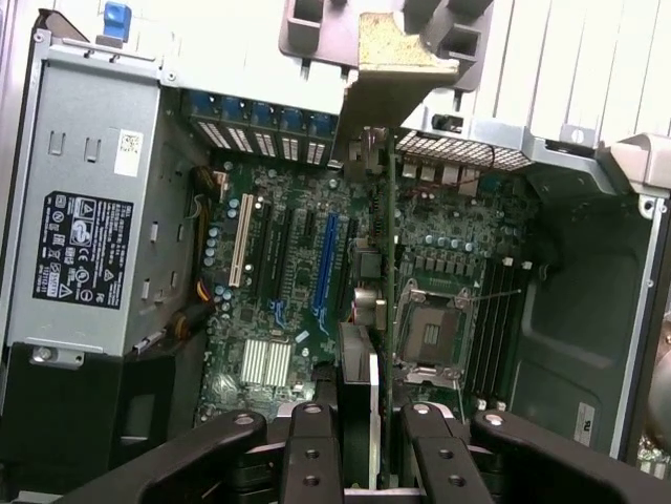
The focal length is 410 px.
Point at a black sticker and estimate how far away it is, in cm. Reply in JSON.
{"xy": [82, 252], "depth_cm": 24.0}
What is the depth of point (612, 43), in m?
0.437
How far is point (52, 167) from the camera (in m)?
0.237
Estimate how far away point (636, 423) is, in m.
0.273
